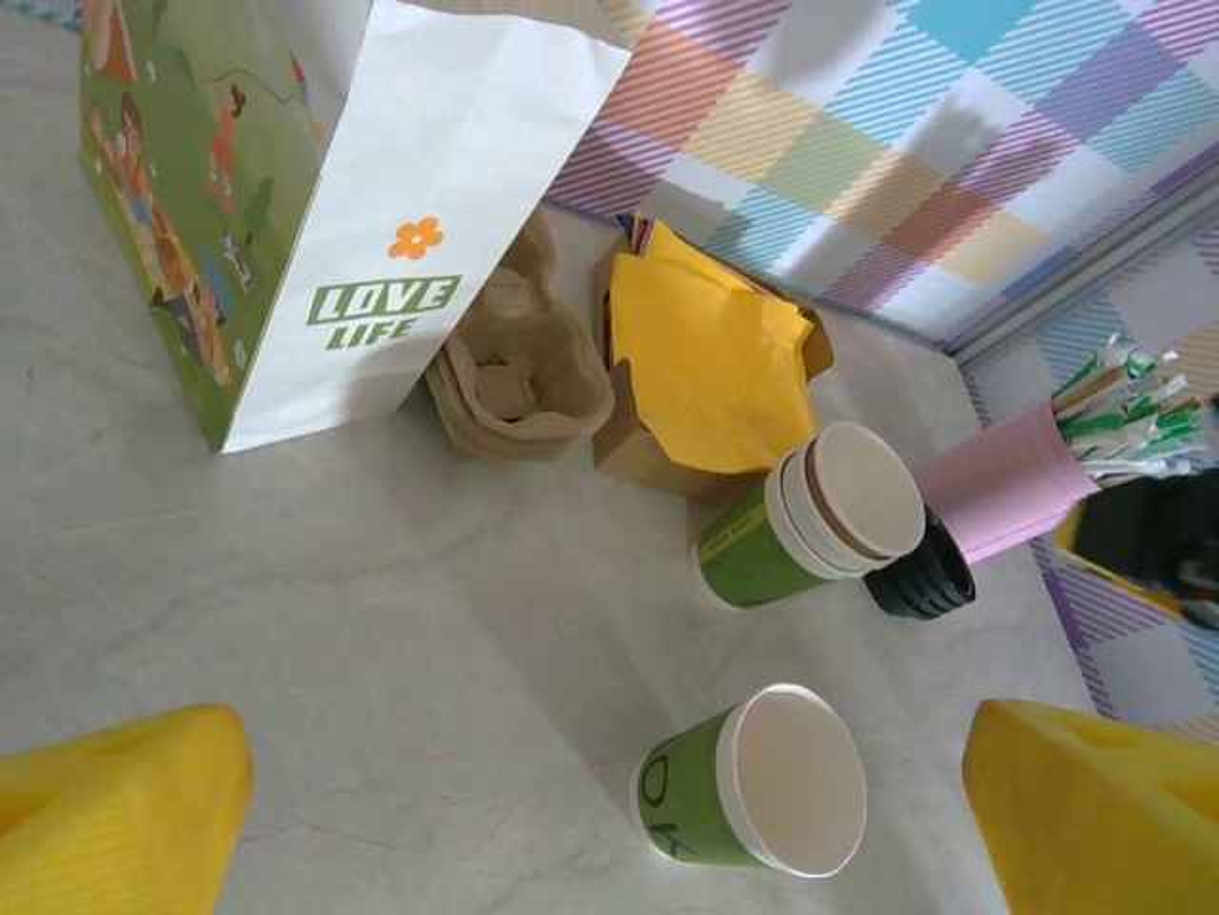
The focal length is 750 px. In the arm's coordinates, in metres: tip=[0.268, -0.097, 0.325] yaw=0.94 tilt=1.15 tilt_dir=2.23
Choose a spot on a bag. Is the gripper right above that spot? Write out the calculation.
Bag: pixel (319, 172)
Where the gripper would land: (212, 910)
Error right in the image: about -0.053 m, ignoring height (the point only appears right of the landing spot because of the viewpoint)
Error up in the image: about 0.203 m
Image right, in the arm's axes = (cos(yaw), sin(yaw)) = (cos(0.94), sin(0.94)) = (0.590, 0.808)
Image up, in the arm's axes = (-sin(yaw), cos(yaw)) = (-0.808, 0.590)
Move = error right * image right + error up * image up = -0.053 * (0.590, 0.808) + 0.203 * (-0.808, 0.590) = (-0.195, 0.077) m
New position = tip + move = (0.268, -0.097) + (-0.195, 0.077) = (0.073, -0.020) m
Distance to move = sqrt((-0.195)^2 + 0.077^2) = 0.210 m
Lined up (within 0.02 m)? 0.210 >= 0.02, so no
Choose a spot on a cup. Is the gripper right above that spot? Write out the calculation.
Cup: pixel (759, 786)
Where the gripper would land: (212, 910)
Error right in the image: about 0.237 m
Error up in the image: about 0.060 m
Image right, in the arm's axes = (cos(yaw), sin(yaw)) = (cos(0.94), sin(0.94)) = (0.590, 0.808)
Image up, in the arm's axes = (-sin(yaw), cos(yaw)) = (-0.808, 0.590)
Move = error right * image right + error up * image up = 0.237 * (0.590, 0.808) + 0.060 * (-0.808, 0.590) = (0.091, 0.227) m
New position = tip + move = (0.268, -0.097) + (0.091, 0.227) = (0.359, 0.130) m
Distance to move = sqrt(0.091^2 + 0.227^2) = 0.245 m
Lined up (within 0.02 m)? 0.245 >= 0.02, so no
